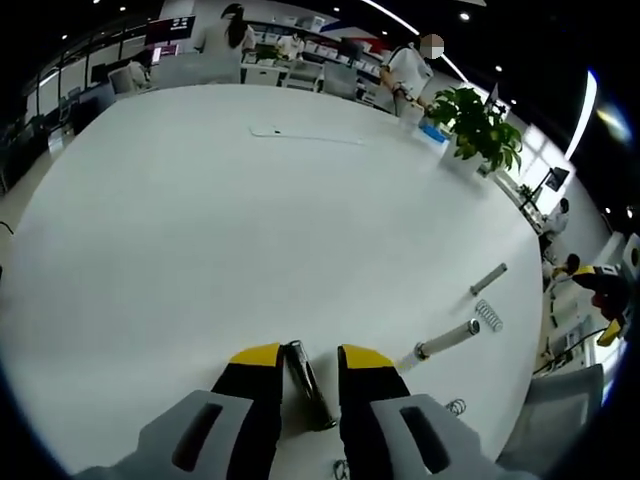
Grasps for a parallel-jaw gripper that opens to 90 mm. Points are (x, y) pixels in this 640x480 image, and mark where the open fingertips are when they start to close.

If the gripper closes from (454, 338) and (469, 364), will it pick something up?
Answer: No

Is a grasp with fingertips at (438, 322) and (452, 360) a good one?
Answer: Yes

